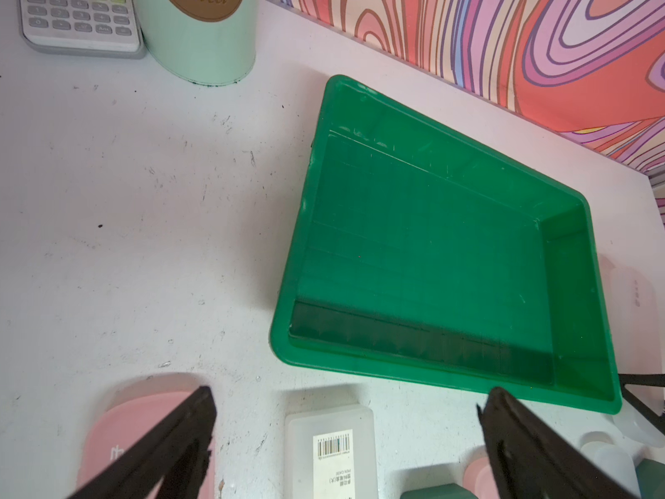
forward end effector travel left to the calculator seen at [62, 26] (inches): 9
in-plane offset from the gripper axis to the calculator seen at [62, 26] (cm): 24 to the left, 14 up
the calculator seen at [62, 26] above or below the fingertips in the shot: above
